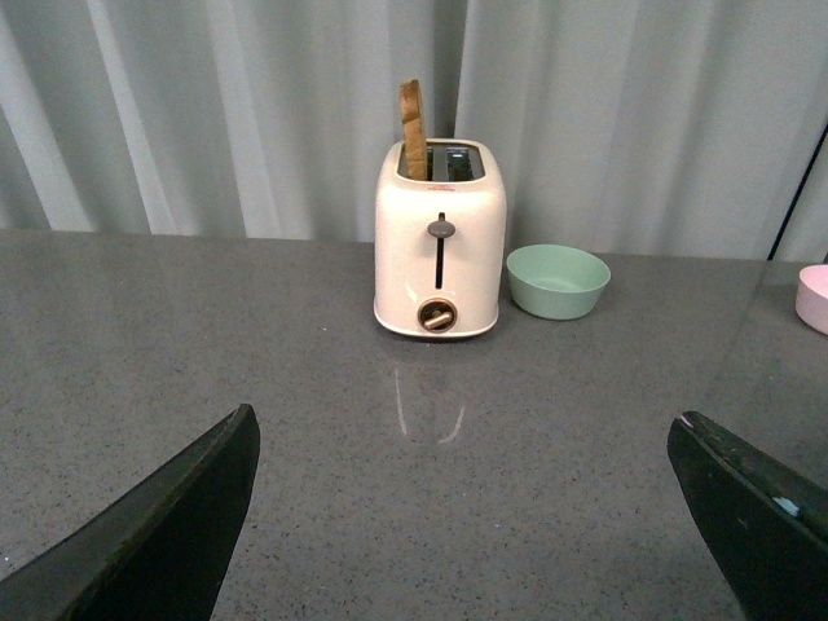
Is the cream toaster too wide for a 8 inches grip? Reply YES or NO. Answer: NO
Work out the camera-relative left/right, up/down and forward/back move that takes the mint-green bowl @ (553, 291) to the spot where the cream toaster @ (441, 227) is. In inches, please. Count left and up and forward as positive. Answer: +5.0, +2.0, -4.1
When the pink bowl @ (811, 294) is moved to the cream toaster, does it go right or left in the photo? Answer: left
